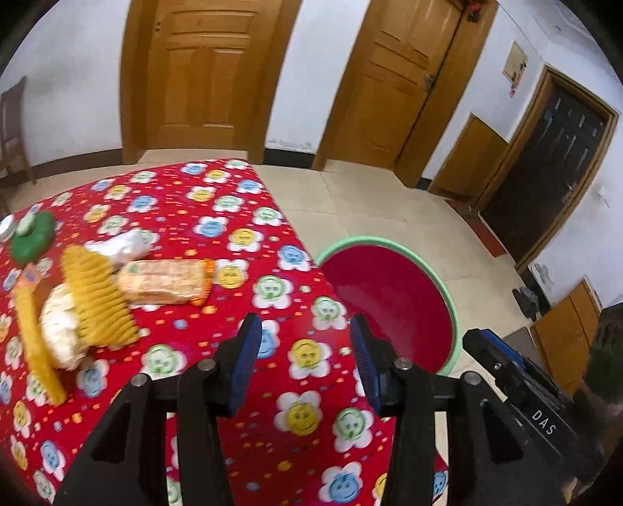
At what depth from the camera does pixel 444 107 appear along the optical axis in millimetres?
1388

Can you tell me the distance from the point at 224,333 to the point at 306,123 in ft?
4.794

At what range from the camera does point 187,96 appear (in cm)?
114.6

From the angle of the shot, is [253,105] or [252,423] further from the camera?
[253,105]

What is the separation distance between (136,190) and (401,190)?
191.8cm

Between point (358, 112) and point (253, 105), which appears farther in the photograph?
point (358, 112)

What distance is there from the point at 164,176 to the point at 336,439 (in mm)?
400

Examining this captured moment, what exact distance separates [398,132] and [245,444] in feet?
7.125

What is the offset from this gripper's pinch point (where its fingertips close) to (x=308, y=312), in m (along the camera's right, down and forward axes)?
(0.000, 0.017, 0.092)

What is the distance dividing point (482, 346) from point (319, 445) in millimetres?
144

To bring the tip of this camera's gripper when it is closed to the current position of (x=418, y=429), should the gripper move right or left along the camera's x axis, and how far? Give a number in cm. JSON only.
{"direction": "right", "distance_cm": 2.9}

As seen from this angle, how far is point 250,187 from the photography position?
337 mm

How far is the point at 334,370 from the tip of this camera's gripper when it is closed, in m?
0.087

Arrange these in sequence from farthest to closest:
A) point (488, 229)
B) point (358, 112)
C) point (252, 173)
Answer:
1. point (488, 229)
2. point (358, 112)
3. point (252, 173)

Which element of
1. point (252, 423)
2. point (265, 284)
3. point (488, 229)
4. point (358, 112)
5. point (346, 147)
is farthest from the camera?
point (488, 229)

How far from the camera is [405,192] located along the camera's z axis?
6.009 feet

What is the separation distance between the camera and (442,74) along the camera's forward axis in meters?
1.275

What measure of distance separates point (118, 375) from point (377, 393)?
0.633 feet

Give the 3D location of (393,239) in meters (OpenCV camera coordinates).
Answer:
(0.492, -0.104, 1.336)

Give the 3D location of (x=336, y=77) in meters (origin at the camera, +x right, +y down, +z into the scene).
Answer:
(0.161, -1.062, 1.116)

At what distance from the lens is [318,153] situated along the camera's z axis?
5.006ft

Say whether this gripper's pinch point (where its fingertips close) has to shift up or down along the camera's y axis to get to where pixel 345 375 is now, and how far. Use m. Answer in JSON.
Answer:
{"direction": "down", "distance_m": 0.067}

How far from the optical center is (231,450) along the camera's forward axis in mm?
125

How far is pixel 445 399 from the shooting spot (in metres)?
0.060

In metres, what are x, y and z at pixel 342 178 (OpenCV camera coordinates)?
(0.246, -0.575, 1.663)

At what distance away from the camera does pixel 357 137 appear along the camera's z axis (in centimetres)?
171.7

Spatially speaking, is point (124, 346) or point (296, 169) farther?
point (296, 169)
